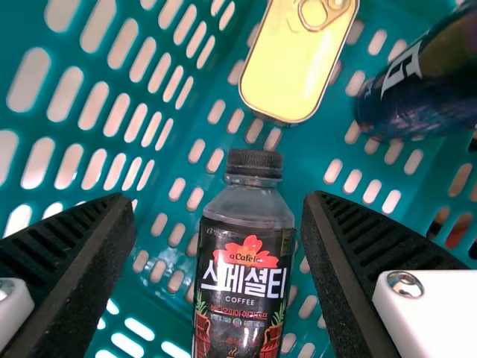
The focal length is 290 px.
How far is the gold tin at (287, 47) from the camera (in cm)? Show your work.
Actual size ~ 5.4 cm
Edges: (257, 35), (333, 66)
Size in pixels = sqrt((333 - 257)**2 + (66 - 35)**2) = 82 px
Depth = focal length * actual size / size in pixels = 290 * 5.4 / 82 = 19.1 cm
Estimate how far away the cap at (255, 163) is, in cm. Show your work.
Actual size ~ 3.8 cm
Edges: (226, 161), (282, 166)
Size in pixels = sqrt((282 - 226)**2 + (166 - 161)**2) = 56 px
Depth = focal length * actual size / size in pixels = 290 * 3.8 / 56 = 19.7 cm
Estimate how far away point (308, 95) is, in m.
0.192
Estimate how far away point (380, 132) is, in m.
0.207
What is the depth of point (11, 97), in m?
0.105
